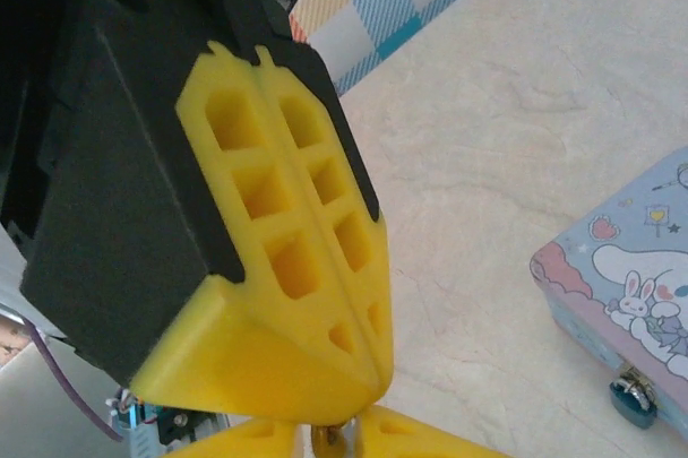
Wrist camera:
Should you shift left or right to be lined up with the box near <631, 284>? Reply in plain English.
To reach the box near <631, 284>, the hand has to go right.
Give me the depth of the box near <631, 284>. Reply in plain English.
Relative to the camera, the box near <631, 284> sits at a depth of 24.9 cm.
